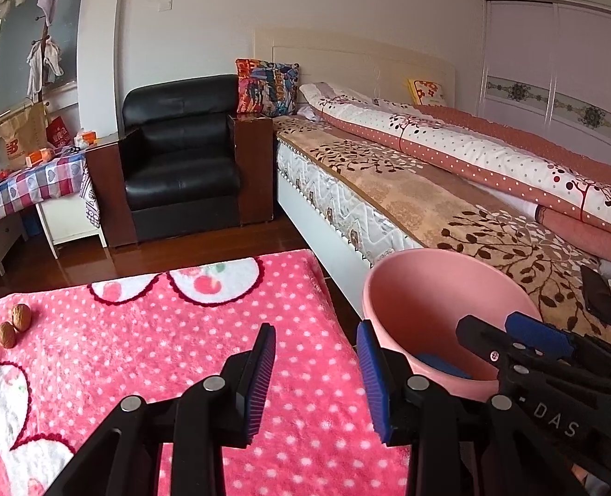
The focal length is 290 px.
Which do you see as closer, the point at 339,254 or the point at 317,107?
the point at 339,254

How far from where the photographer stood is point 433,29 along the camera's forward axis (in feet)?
5.782

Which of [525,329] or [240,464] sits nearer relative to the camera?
[525,329]

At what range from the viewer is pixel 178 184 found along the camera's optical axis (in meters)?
1.199

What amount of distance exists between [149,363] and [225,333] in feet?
0.289

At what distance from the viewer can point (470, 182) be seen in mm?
672

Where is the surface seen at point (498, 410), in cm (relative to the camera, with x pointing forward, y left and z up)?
(5.7, -5.4, -4.6)

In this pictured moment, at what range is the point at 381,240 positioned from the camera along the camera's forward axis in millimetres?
654

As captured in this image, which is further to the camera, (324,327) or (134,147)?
(134,147)

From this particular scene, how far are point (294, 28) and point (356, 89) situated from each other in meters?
0.639

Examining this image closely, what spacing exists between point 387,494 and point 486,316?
0.293 metres

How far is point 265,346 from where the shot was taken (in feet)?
0.343

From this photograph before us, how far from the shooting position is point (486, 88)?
2.208m

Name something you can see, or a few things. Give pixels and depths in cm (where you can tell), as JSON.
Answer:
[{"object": "pink polka-dot blanket", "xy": [185, 335], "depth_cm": 27.2}, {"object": "checked cloth", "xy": [13, 192]}, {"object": "black armchair", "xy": [180, 159], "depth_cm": 129.9}]

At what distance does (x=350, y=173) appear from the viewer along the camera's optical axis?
746 mm

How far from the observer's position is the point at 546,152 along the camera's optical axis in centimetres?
93.7

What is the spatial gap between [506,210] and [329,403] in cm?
57.8

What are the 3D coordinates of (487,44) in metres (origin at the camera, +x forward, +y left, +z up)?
(1.965, -1.876, 2.173)
